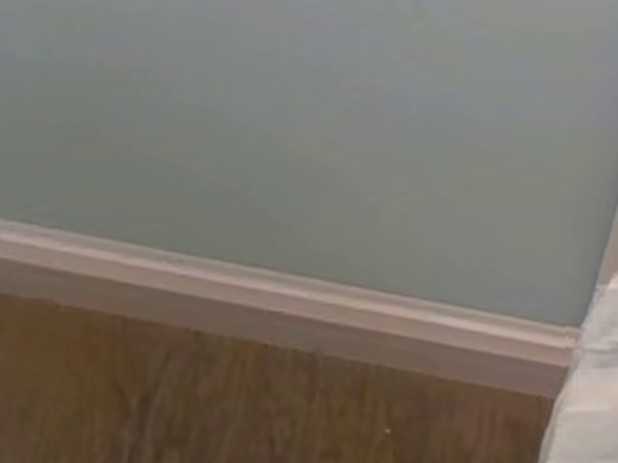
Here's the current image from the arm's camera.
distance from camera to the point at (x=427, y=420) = 30 in
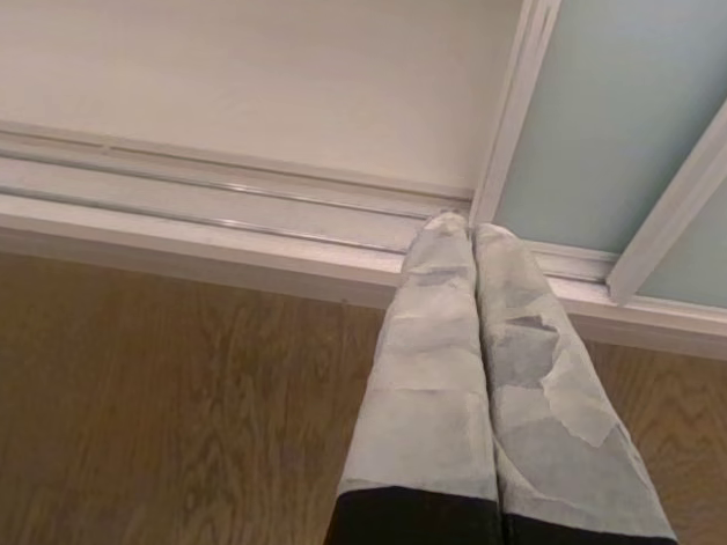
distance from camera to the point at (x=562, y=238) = 28 in
